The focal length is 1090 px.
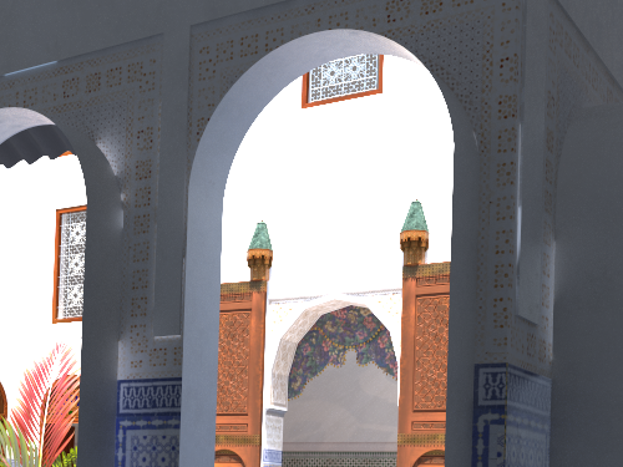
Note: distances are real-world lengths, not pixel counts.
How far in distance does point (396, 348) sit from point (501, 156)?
17.0 feet

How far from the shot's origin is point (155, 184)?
2.86 m

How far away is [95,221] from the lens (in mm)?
2789

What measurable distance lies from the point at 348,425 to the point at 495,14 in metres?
7.91

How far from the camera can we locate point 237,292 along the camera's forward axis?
8.15 m

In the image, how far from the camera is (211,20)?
2.88 meters

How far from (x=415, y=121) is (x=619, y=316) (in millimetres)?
5404

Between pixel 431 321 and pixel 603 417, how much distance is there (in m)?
4.89

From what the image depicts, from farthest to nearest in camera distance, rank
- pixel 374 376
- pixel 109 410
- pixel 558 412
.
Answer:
pixel 374 376, pixel 109 410, pixel 558 412

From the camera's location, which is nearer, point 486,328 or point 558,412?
point 486,328

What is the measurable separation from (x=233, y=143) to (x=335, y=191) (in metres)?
5.31

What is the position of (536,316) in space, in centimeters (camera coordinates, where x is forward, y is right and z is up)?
(247, 49, -19)

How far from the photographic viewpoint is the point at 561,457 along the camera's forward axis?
8.23 ft

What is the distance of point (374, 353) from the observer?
7.90m

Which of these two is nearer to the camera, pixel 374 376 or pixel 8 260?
pixel 8 260

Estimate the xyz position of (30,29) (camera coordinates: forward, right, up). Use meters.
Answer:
(3.19, -0.79, 0.56)

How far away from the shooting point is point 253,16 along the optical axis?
2.82m

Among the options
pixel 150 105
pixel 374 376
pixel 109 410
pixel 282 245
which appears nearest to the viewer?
pixel 109 410

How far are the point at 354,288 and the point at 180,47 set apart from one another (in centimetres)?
497

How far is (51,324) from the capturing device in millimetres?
9082

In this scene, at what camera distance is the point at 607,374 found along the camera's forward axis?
8.23 feet

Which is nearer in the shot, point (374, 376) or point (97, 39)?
point (97, 39)

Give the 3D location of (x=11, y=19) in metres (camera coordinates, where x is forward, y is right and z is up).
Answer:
(3.24, -0.85, 0.60)
